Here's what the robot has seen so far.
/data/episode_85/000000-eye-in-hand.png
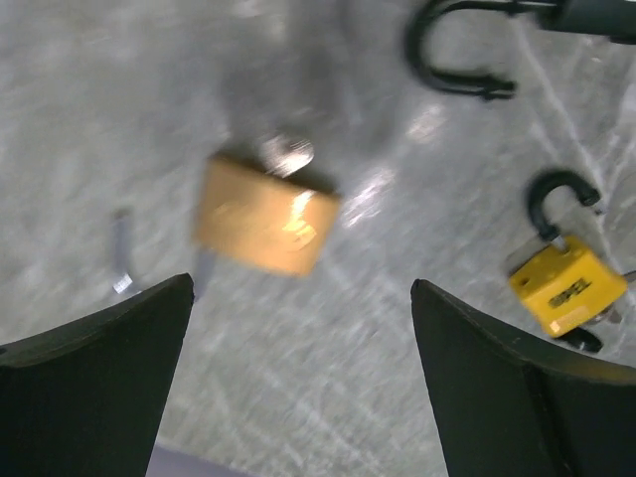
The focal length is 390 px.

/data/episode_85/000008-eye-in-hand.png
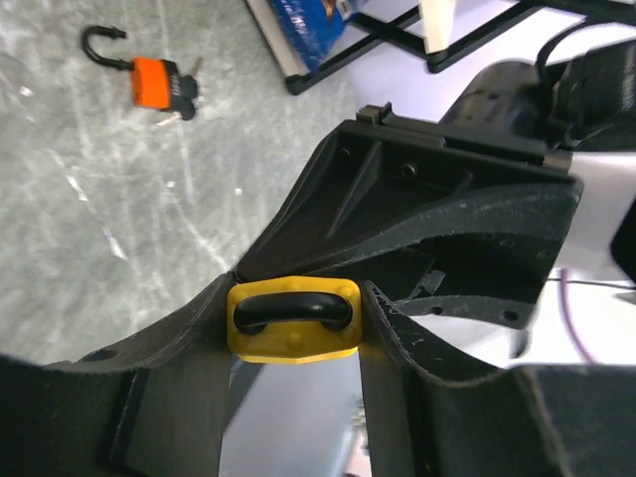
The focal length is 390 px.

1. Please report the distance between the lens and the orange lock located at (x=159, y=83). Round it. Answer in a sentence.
The distance from the camera to the orange lock located at (x=159, y=83) is 0.35 meters.
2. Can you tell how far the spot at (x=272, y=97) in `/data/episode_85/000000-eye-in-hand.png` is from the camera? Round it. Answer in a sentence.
The estimated depth of the spot at (x=272, y=97) in `/data/episode_85/000000-eye-in-hand.png` from the camera is 0.18 meters.
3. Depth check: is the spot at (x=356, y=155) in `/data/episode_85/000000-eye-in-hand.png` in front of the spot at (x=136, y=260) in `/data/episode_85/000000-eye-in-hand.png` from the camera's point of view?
yes
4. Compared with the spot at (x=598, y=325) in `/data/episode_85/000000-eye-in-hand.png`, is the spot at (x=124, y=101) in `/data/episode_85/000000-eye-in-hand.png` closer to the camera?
yes
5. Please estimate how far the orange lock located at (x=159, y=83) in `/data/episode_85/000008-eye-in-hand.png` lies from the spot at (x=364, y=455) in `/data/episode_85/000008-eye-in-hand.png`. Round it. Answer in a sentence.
Measured point to point, the orange lock located at (x=159, y=83) in `/data/episode_85/000008-eye-in-hand.png` and the spot at (x=364, y=455) in `/data/episode_85/000008-eye-in-hand.png` are 0.94 meters apart.
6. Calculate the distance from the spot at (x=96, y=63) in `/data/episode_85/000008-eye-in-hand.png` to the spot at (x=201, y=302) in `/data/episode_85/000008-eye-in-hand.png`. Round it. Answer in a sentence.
The vector from the spot at (x=96, y=63) in `/data/episode_85/000008-eye-in-hand.png` to the spot at (x=201, y=302) in `/data/episode_85/000008-eye-in-hand.png` has a length of 0.31 meters.
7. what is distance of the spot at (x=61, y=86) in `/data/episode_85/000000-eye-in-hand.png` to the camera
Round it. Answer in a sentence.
Measured from the camera, the spot at (x=61, y=86) in `/data/episode_85/000000-eye-in-hand.png` is 0.18 meters away.
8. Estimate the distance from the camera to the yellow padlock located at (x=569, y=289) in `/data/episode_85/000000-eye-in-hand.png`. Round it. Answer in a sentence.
Looking through the camera, the yellow padlock located at (x=569, y=289) in `/data/episode_85/000000-eye-in-hand.png` is about 0.21 meters away.
